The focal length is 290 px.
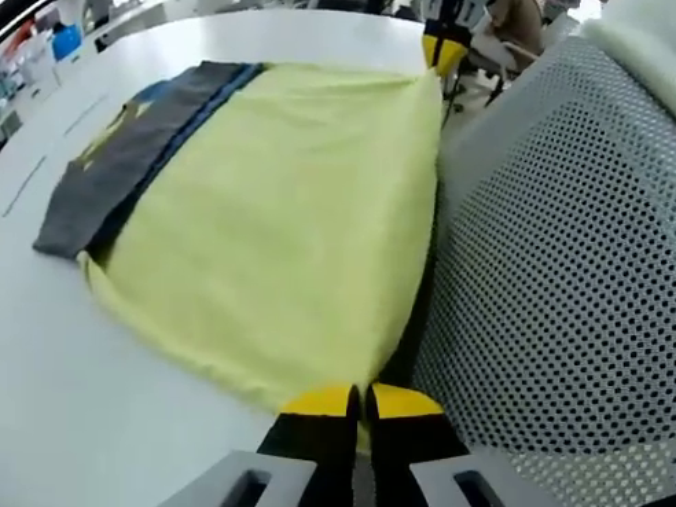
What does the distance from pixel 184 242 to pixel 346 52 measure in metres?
0.353

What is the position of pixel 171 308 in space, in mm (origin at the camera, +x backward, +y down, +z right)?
(-165, 35, -109)

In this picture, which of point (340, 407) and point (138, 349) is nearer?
point (340, 407)

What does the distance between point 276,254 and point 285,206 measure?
3.9 cm

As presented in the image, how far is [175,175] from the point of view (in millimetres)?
225

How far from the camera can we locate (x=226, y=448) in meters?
0.126

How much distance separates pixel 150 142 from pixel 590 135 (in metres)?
0.366

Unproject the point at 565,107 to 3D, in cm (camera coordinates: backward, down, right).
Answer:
(-10.3, -7.8, 11.6)

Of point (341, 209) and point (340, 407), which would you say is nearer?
point (340, 407)

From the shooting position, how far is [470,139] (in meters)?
0.183

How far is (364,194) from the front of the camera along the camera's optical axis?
0.663ft

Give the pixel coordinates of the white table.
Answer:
[58, 390]

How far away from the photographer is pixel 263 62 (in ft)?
1.091

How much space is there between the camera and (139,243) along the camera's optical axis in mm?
190

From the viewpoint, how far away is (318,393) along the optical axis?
0.099 m

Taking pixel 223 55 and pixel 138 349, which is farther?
pixel 223 55

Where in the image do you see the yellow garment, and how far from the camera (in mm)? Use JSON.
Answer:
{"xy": [293, 224], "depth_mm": 197}

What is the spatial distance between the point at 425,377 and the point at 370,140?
191 mm

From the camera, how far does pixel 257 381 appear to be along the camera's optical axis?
0.144m
